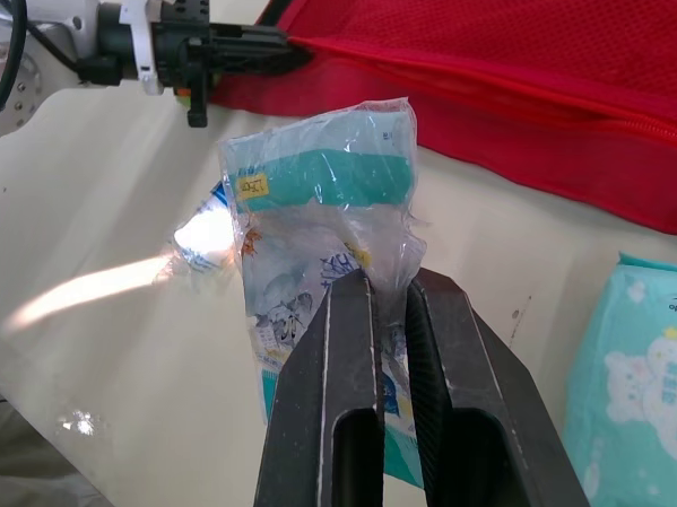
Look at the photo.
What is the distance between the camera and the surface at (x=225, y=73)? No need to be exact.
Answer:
That's 31 cm.
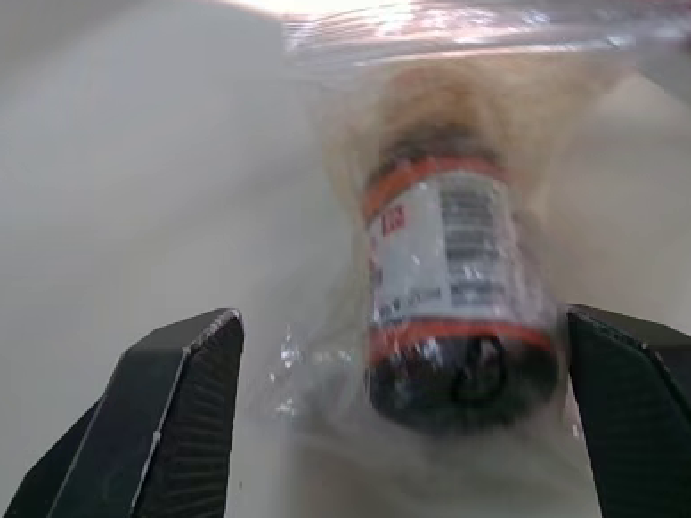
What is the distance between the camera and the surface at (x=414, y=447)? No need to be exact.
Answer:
That's 10 cm.
